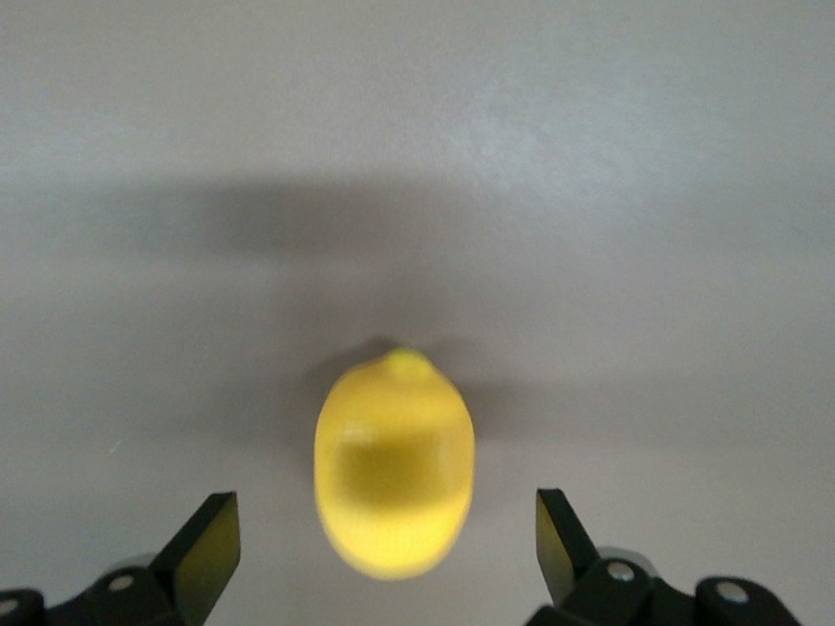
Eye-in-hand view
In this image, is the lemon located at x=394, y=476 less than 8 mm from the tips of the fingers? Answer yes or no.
no
